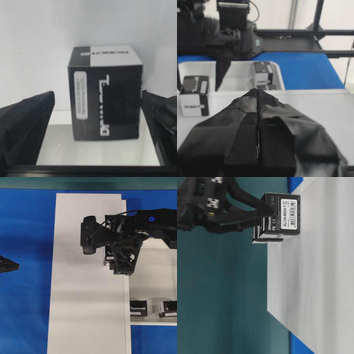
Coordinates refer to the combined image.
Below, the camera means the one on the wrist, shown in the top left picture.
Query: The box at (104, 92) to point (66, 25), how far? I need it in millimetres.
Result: approximately 69 mm
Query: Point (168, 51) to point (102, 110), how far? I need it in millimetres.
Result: approximately 83 mm
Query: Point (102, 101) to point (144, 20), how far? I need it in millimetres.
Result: approximately 78 mm
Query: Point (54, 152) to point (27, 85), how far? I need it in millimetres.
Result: approximately 138 mm
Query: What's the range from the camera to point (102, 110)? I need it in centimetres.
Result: approximately 16.3 cm
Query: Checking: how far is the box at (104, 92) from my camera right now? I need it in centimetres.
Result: approximately 15.8 cm
